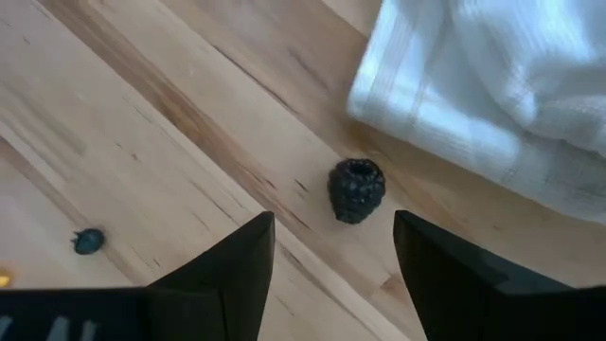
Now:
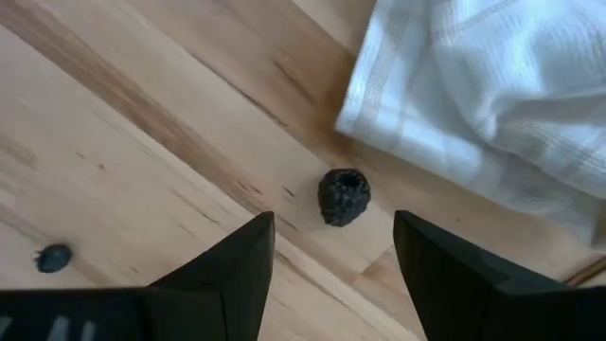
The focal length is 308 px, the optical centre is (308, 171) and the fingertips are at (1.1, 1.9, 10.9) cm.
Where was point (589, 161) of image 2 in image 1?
out of view
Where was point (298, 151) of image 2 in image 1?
[311, 140]
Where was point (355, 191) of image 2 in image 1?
[365, 180]
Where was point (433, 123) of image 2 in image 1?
[457, 106]
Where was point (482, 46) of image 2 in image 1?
[507, 7]
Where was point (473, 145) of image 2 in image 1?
[508, 132]
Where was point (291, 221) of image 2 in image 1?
[302, 217]
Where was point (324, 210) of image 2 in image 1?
[335, 205]
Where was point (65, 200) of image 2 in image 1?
[103, 187]
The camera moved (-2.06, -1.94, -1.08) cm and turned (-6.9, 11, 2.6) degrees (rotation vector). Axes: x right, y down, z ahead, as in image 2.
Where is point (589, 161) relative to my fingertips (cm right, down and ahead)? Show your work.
In image 1: out of view, so can't triangulate
Depth by eye ≈ 10.2 cm
Right of the camera = (x - centre x) · depth / focal length = (589 - 308) · 10.2 / 308 = 9.3 cm
Down from the camera = (y - centre y) · depth / focal length = (161 - 171) · 10.2 / 308 = -0.3 cm
Offset = (right, down, depth) - fingertips = (9.3, -0.3, 10.2) - (1.1, 1.9, 10.9) = (8.2, -2.2, -0.7) cm
Between the fingers? no
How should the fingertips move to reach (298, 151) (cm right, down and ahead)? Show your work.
In image 1: (311, 140)
Lens distortion: small
With the camera's turn undone = (311, 140) rotated by (6.9, -11, -2.6) degrees = (248, 102)
Parallax in x = 248 - 298 = -50 px
Pixels from centre = 248 - 308 = -60 px
Depth = (focal length · move right - pixels from centre · move ahead) / parallax = (308 · (-2.06) - (-60) · (-1.08)) / (-50) = (-634.48 - 64.8) / (-50) = -699.28 / (-50) = 14.0 cm
Right of the camera = (x - centre x) · depth / focal length = (298 - 308) · 14.0 / 308 = -0.5 cm
Down from the camera = (y - centre y) · depth / focal length = (151 - 171) · 14.0 / 308 = -0.9 cm
Offset = (right, down, depth) - fingertips = (-0.5, -0.9, 14.0) - (1.1, 1.9, 10.9) = (-1.6, -2.8, 3.1) cm
Between the fingers? no
